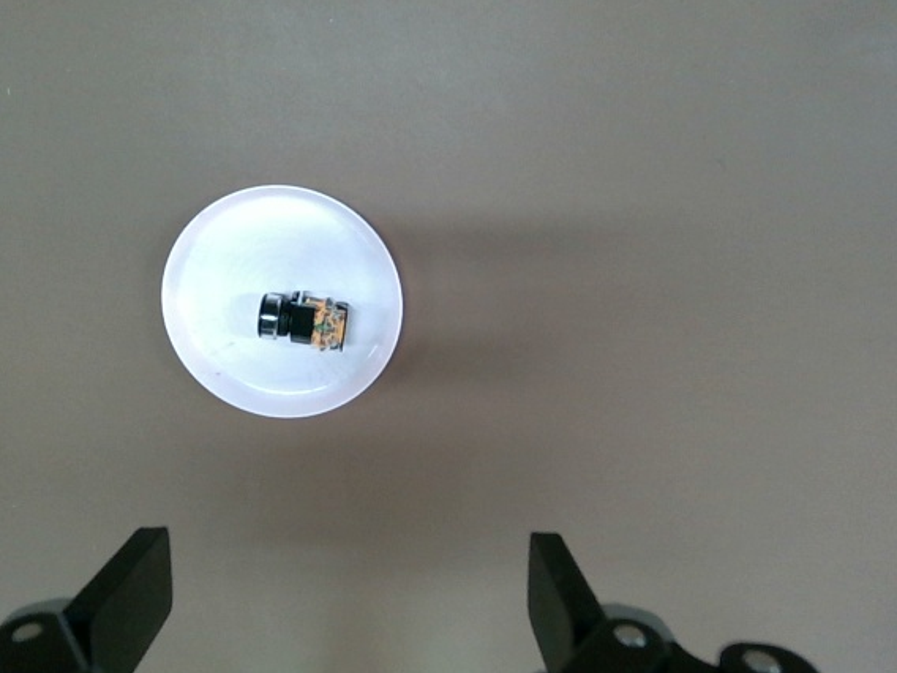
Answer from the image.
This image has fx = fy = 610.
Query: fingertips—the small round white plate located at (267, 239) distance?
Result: 34.6 cm
